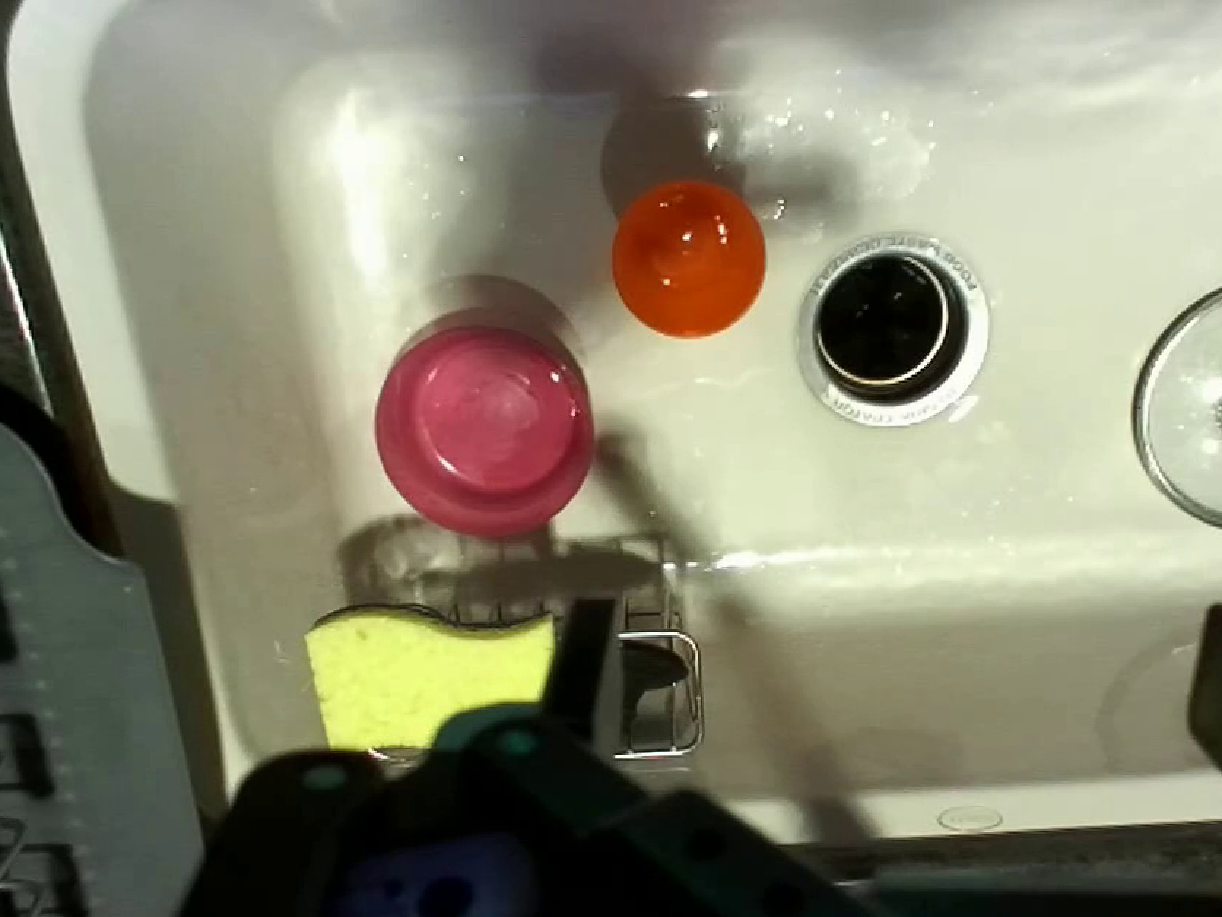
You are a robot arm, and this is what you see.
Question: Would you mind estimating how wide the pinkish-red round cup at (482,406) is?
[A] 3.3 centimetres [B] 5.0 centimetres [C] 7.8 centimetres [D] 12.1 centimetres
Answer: [D]

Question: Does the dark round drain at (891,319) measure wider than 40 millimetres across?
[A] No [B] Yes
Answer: [B]

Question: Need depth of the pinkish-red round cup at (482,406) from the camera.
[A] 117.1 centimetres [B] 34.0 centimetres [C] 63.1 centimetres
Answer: [C]

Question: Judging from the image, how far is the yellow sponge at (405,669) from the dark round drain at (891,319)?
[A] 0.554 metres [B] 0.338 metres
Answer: [B]

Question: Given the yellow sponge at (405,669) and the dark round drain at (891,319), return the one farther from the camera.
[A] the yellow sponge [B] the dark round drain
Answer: [B]

